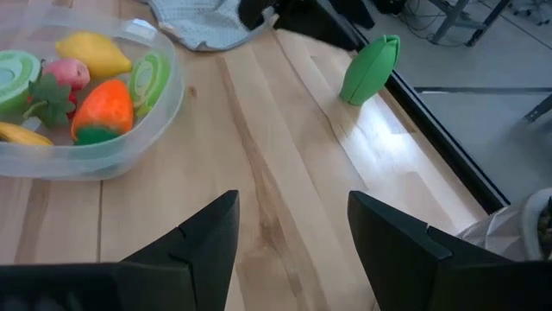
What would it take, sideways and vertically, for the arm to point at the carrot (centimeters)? Left: 13.6cm and up: 1.3cm
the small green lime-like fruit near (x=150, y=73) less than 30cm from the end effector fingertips Yes
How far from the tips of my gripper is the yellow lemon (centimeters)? 25.6cm
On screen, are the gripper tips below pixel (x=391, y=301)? No
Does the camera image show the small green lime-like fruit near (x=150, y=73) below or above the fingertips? Above
